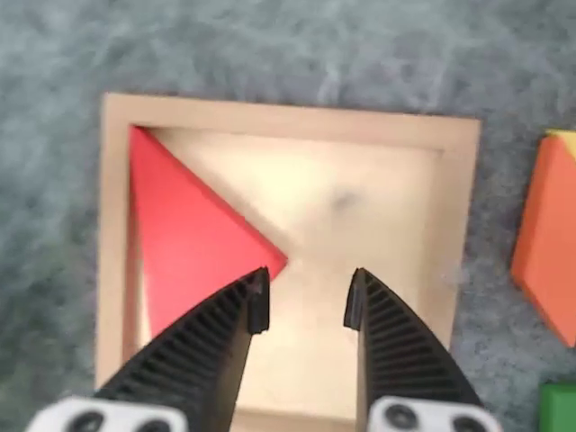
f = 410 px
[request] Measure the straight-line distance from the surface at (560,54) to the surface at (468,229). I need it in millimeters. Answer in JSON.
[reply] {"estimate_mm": 64}
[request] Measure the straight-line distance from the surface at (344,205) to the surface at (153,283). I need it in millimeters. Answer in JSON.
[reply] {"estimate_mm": 75}
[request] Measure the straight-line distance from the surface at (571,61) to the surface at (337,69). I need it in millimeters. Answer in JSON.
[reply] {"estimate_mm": 77}
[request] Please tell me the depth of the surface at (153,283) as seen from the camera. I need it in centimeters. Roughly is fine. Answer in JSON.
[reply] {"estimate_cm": 15}
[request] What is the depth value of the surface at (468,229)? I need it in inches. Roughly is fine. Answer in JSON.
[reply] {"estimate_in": 6}
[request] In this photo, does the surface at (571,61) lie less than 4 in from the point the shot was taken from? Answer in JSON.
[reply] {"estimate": false}
